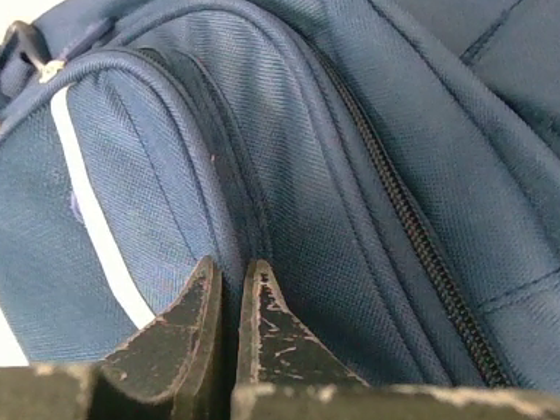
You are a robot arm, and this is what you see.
### Can you estimate how far pixel <203, 334> is from pixel <85, 168>, in cm? Use a full sentence.
The Euclidean distance from pixel <85, 168> to pixel <203, 334> measures 10 centimeters.

### Can you estimate how far pixel <366, 201> is from pixel <92, 350>, in cm? Use a full sentence.
The Euclidean distance from pixel <92, 350> to pixel <366, 201> measures 10 centimeters.

### Can you estimate how far pixel <387, 308> is from pixel <118, 229>, in cm? Use a full sentence.
The Euclidean distance from pixel <118, 229> to pixel <387, 308> measures 8 centimeters.

